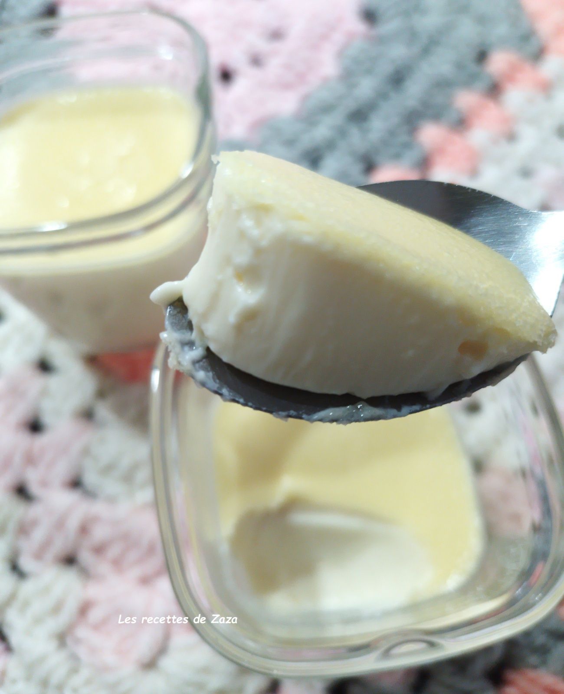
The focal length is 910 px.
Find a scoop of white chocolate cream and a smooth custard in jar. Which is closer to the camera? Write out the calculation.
Scoop of white chocolate cream: pixel (349, 287), depth ≈ 12.2 cm
Smooth custard in jar: pixel (344, 511), depth ≈ 16.4 cm
Compare the depths: 12.2 < 16.4
Closer to the camera: scoop of white chocolate cream
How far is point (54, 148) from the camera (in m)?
0.179
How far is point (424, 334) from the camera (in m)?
0.126
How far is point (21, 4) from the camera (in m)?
0.217
